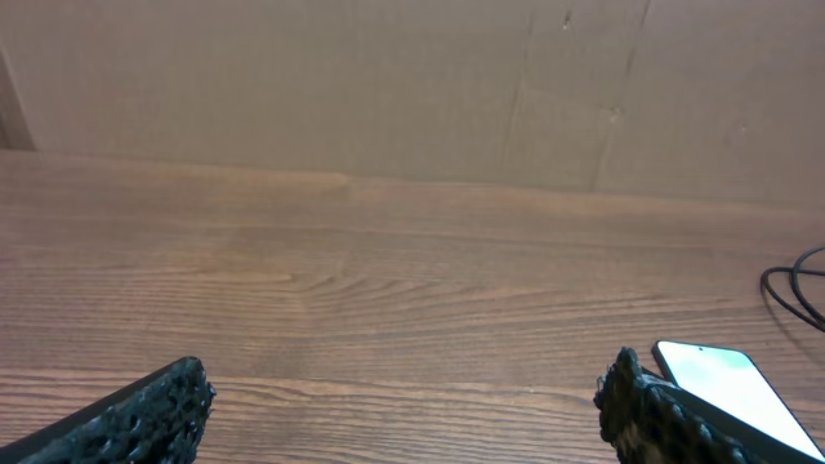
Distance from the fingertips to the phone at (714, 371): 33.6 cm.
